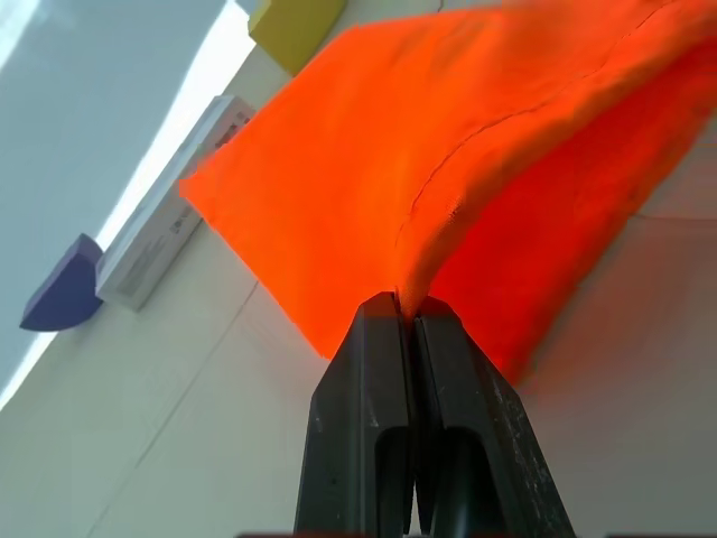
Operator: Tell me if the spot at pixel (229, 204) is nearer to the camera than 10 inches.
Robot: Yes
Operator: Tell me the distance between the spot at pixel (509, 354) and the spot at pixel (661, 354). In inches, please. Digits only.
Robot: 1.3
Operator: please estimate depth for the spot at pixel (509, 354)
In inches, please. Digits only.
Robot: 4.4
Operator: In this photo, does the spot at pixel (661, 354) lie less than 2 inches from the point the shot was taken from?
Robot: No
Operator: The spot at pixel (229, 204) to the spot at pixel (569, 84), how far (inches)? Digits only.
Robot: 6.1
